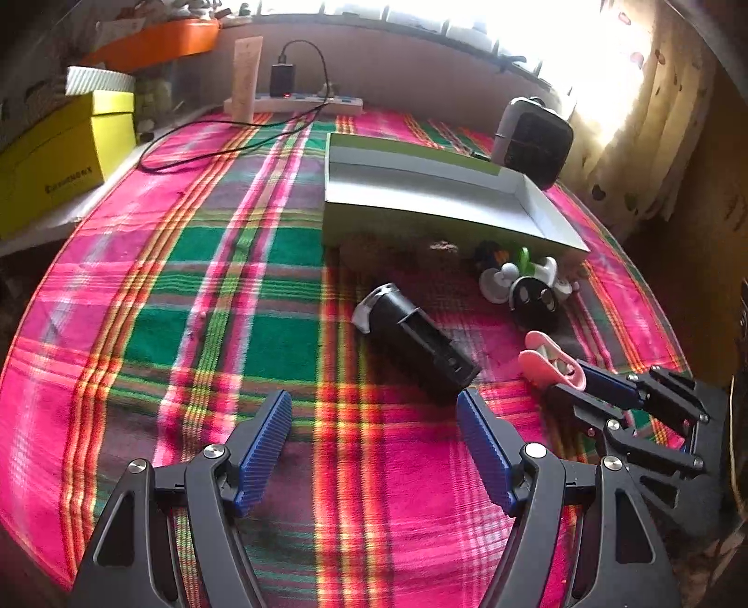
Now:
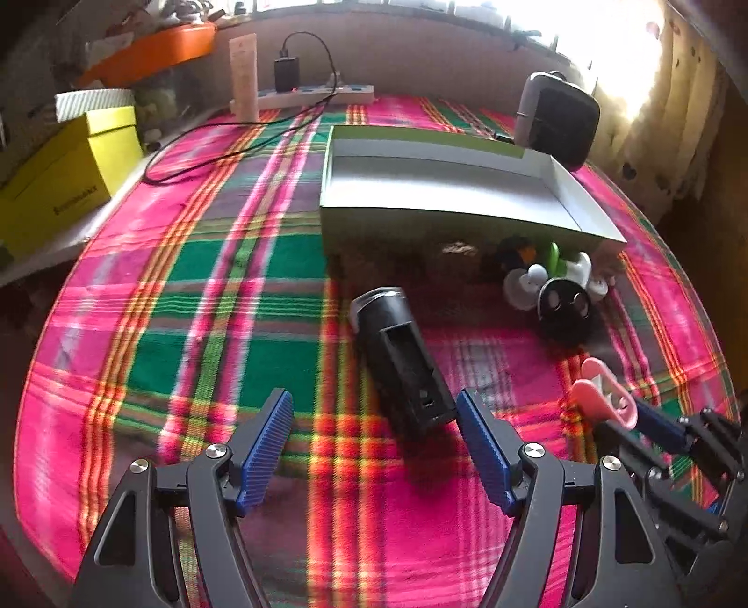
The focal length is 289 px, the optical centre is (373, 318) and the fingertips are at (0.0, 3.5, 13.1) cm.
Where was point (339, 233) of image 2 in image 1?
[339, 227]
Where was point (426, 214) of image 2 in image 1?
[417, 216]
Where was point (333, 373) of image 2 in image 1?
[333, 347]
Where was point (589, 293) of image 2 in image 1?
[555, 291]
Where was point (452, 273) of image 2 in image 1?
[436, 267]
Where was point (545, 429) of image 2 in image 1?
[520, 402]
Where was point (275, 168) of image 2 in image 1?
[271, 167]
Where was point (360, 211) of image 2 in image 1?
[360, 209]
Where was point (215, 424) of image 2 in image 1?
[219, 393]
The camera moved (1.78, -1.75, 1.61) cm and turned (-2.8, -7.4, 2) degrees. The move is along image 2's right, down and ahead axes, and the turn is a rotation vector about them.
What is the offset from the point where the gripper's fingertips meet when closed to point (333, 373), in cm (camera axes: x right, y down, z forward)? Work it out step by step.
In image 1: (333, 347)
Lens distortion: small
Corrected for the turn = (333, 347) rotated by (2.8, 7.4, -2) degrees = (371, 333)
Shift in y = 333 - 373 = -40 px
Pixels from centre = 333 - 318 = 15 px
Depth = (focal length · move down - pixels from centre · move ahead) / shift = (289 · (-1.75) - 15 · 1.61) / (-40) = (-505.75 - 24.15) / (-40) = -529.9 / (-40) = 13.2 cm
Right of the camera = (x - centre x) · depth / focal length = (333 - 373) · 13.2 / 289 = -1.8 cm
Down from the camera = (y - centre y) · depth / focal length = (373 - 318) · 13.2 / 289 = 2.5 cm
From the fingertips = (right, down, depth) - fingertips = (-1.8, 2.5, 13.2) - (0.0, 3.5, 13.1) = (-1.8, -1.0, 0.1) cm
Would the fingertips close on that exact spot? yes
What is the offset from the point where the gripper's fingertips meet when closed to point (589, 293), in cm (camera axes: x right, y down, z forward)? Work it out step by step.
In image 1: (555, 291)
Lens distortion: large, but it has little effect on this depth
Corrected for the turn = (555, 291) rotated by (2.8, 7.4, -2) degrees = (612, 266)
Shift in y = 266 - 293 = -27 px
Pixels from centre = 266 - 318 = -52 px
Depth = (focal length · move down - pixels from centre · move ahead) / shift = (289 · (-1.75) - (-52) · 1.61) / (-27) = (-505.75 - (-83.72)) / (-27) = -422.03 / (-27) = 15.6 cm
Right of the camera ≈ 14.6 cm
Down from the camera ≈ -1.7 cm
From the fingertips = (right, down, depth) - fingertips = (14.6, -1.7, 15.6) - (0.0, 3.5, 13.1) = (14.6, -5.2, 2.5) cm
Would the fingertips close on that exact spot? no
